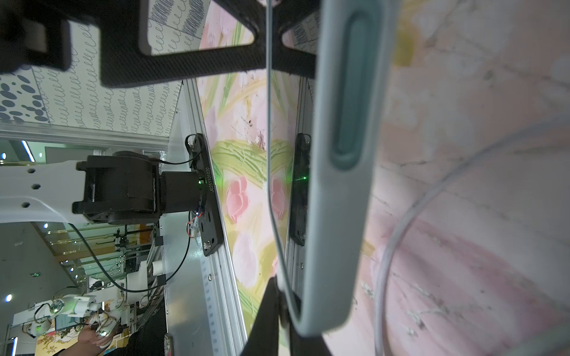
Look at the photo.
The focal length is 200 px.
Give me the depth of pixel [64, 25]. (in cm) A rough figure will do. 8
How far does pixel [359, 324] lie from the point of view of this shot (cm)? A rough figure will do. 12
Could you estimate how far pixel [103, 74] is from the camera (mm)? 81
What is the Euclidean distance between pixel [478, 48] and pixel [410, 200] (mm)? 66
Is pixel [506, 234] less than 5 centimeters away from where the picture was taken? Nope.
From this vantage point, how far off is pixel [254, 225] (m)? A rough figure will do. 0.22
